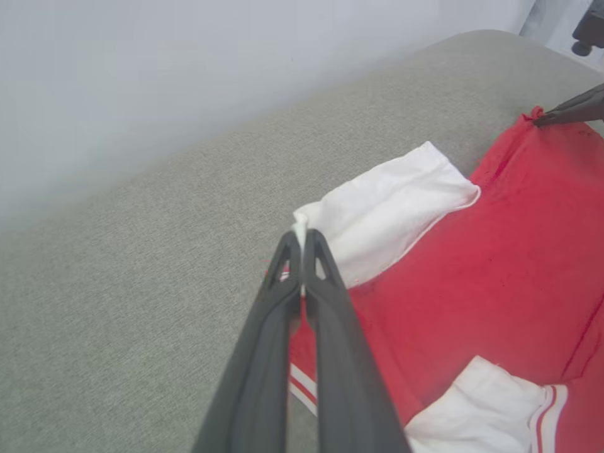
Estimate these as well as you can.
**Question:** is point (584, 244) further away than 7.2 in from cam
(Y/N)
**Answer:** Y

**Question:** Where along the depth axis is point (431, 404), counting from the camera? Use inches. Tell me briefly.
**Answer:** Roughly 7.9 in.

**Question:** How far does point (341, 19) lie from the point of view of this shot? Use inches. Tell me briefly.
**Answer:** Its depth is about 21.3 in.

